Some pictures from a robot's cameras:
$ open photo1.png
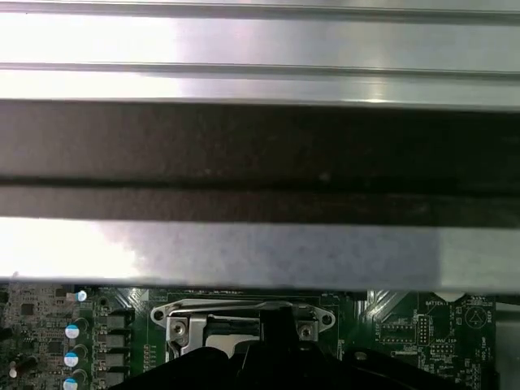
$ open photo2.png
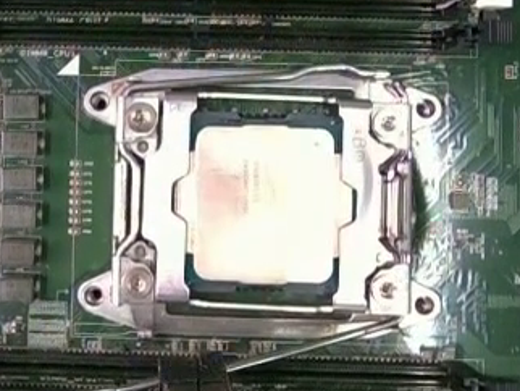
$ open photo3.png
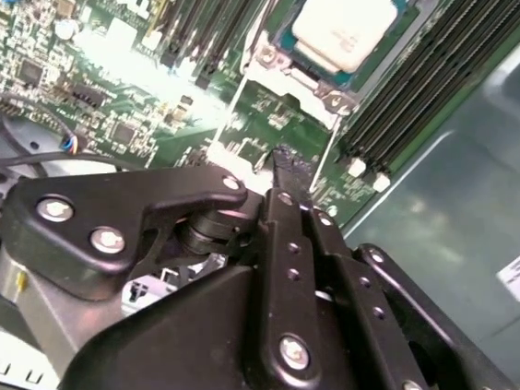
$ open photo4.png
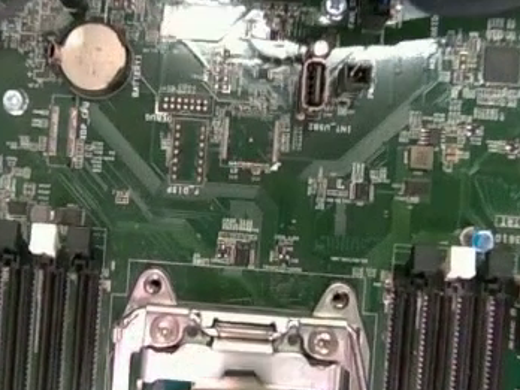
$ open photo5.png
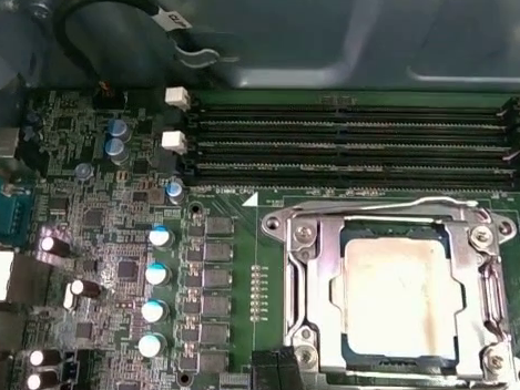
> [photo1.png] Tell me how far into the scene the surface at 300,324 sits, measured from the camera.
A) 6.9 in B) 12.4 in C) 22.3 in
A
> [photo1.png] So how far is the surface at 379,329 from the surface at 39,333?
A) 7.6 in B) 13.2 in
A
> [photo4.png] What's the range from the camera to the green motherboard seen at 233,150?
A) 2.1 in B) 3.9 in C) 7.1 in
C
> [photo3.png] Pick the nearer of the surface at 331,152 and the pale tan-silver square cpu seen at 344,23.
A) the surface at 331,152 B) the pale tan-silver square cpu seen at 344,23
B
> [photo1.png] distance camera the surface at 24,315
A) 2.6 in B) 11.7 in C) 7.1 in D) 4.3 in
C
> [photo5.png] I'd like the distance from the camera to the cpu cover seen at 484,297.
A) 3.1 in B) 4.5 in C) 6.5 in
C
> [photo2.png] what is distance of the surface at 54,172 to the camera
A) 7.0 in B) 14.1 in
A
